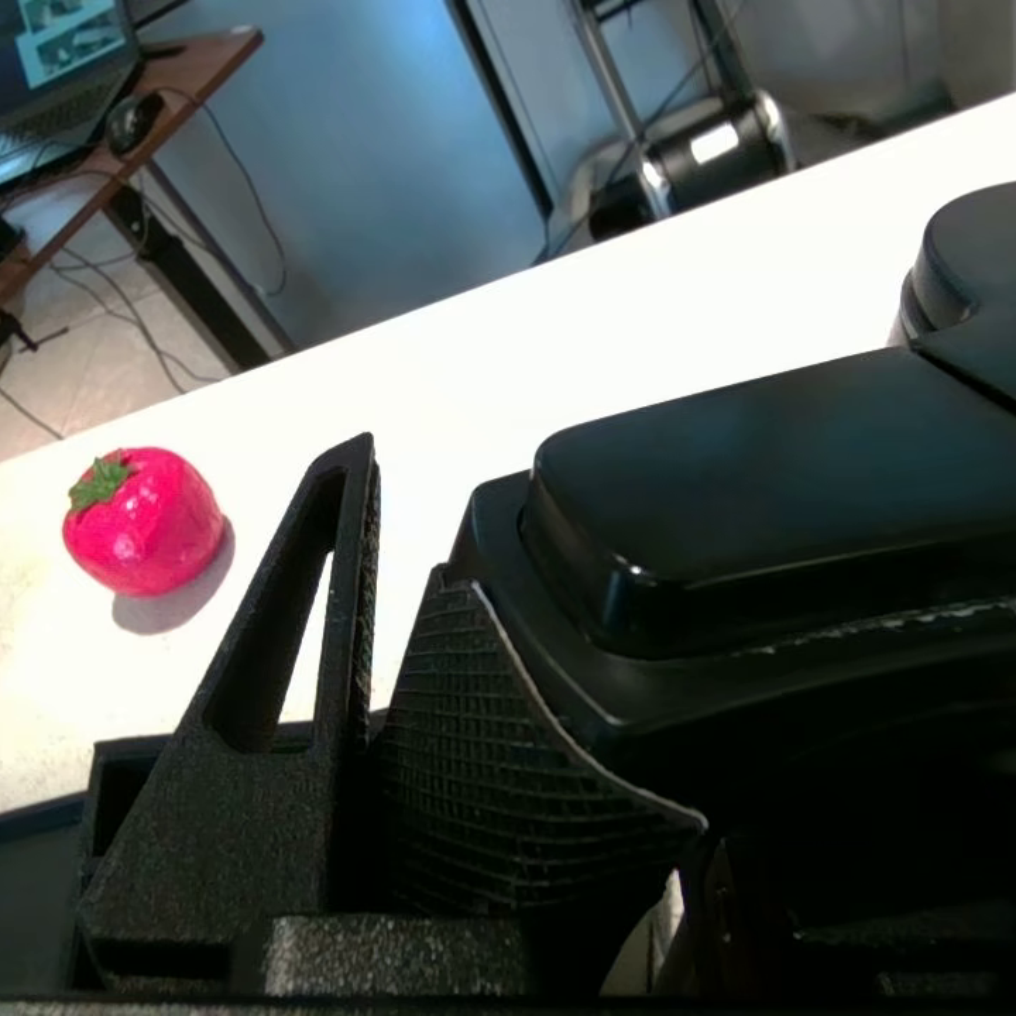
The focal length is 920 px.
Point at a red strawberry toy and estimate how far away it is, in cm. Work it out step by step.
Position in the image: (141, 524)
Edges: (84, 472), (201, 572)
Span in the image = sqrt((201 - 84)^2 + (572 - 472)^2) = 154 px
True span ≈ 8.0 cm
Distance = focal length * true span / span in the image = 920 * 8.0 / 154 = 47.8 cm
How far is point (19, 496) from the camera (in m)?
0.620
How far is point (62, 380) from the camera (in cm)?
255.0
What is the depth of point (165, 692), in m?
0.444
